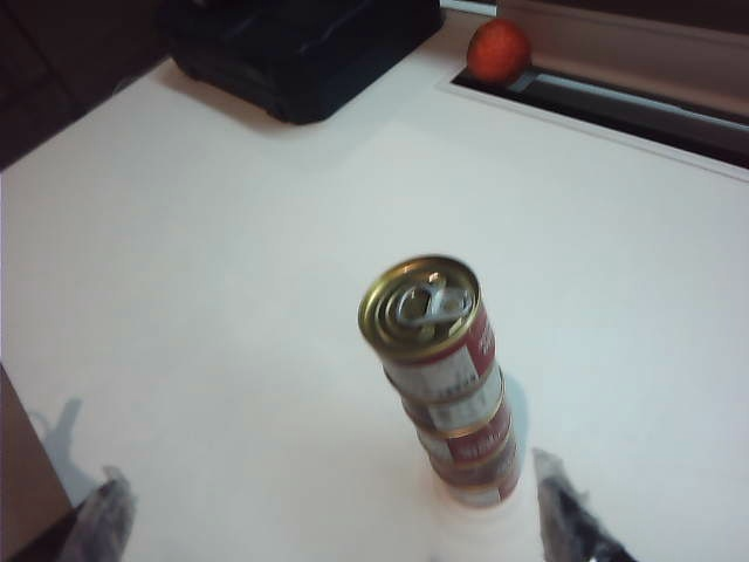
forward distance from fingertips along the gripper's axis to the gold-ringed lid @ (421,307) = 12 centimeters
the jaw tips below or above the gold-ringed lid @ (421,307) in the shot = below
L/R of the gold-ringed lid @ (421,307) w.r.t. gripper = right
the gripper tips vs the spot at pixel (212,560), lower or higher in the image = higher
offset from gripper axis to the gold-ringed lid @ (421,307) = 2 centimeters to the right and 5 centimeters down
